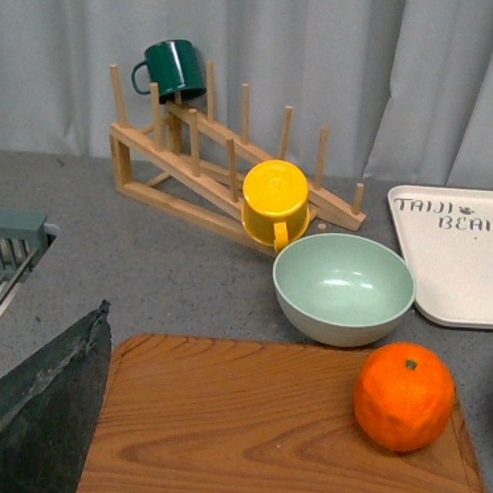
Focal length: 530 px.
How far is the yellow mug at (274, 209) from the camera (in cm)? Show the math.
True size ≈ 9.3 cm
Endpoints: (274, 159), (274, 249)
Size in the image = 249 − 159 = 90 px
Depth = focal length × true size ÷ size in the image = 530 × 9.3 ÷ 90 = 54.8 cm
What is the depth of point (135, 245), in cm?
62.6
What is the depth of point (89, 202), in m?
0.707
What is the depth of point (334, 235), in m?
0.558
